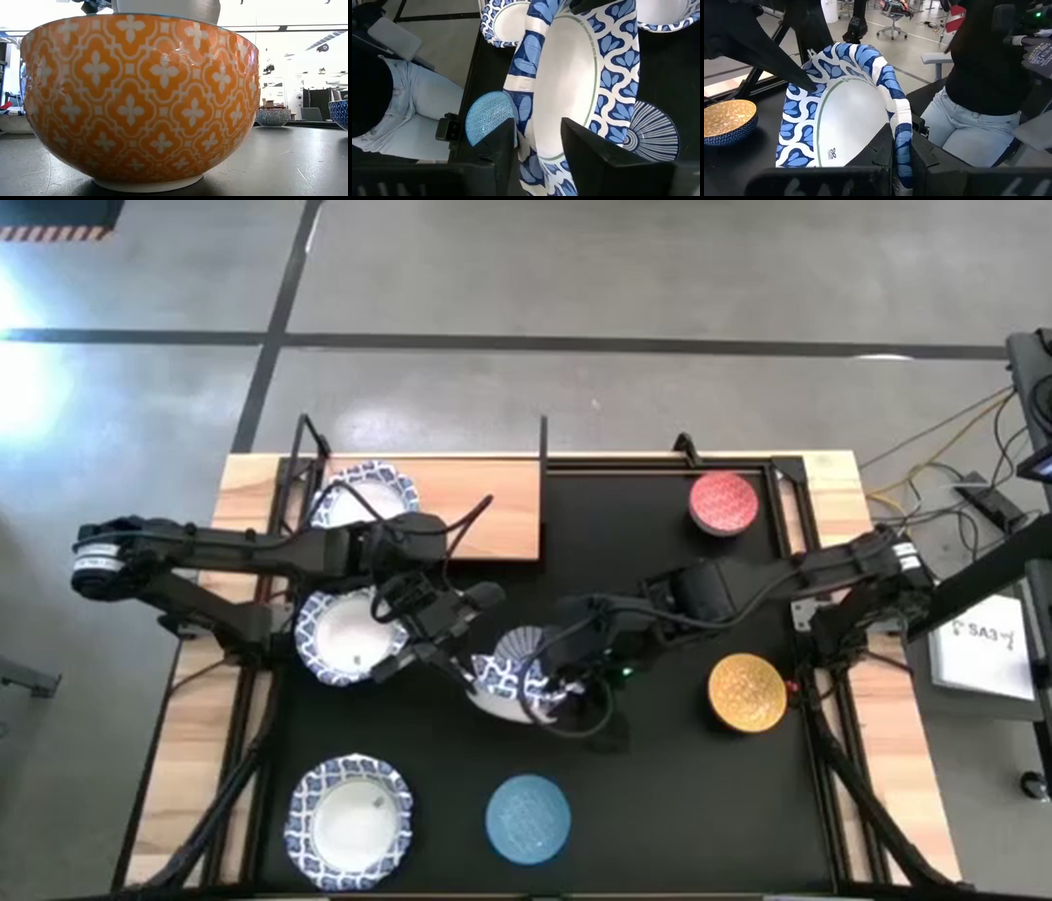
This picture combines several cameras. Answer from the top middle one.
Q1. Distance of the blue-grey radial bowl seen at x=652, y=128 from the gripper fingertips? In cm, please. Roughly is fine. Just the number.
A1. 27

